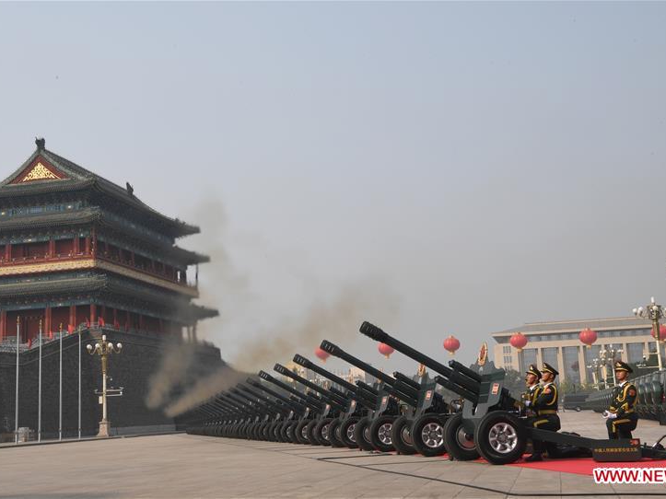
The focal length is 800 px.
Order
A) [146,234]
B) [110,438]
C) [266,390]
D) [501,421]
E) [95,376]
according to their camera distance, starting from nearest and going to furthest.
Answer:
[501,421]
[266,390]
[110,438]
[95,376]
[146,234]

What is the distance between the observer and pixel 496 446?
38.1 ft

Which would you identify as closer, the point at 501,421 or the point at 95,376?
the point at 501,421

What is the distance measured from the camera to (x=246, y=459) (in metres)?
16.7

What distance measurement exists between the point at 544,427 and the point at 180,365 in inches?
2167

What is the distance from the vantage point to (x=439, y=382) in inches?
552

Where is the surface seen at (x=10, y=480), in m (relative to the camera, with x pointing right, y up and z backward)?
(-5.85, -4.19, -14.49)

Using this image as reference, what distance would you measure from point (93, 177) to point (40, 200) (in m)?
5.12

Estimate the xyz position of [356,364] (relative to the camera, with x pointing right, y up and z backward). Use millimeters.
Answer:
(533, -2656, -18535)

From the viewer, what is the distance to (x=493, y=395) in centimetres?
1213

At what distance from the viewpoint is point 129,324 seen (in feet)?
204

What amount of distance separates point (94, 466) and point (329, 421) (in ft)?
19.3

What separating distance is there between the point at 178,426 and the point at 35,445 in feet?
69.5

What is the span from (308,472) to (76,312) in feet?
161

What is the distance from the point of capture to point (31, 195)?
6022cm

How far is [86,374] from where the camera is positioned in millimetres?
52202

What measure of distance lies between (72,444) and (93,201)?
27.6 metres

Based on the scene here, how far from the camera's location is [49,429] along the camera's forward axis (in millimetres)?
47914

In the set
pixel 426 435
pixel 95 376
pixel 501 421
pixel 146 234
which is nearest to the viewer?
pixel 501 421

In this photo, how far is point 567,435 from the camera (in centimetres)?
1134

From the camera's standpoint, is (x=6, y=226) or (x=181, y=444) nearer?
(x=181, y=444)

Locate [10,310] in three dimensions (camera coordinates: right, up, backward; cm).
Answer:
(-2355, -448, -5831)

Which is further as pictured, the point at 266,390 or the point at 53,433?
the point at 53,433
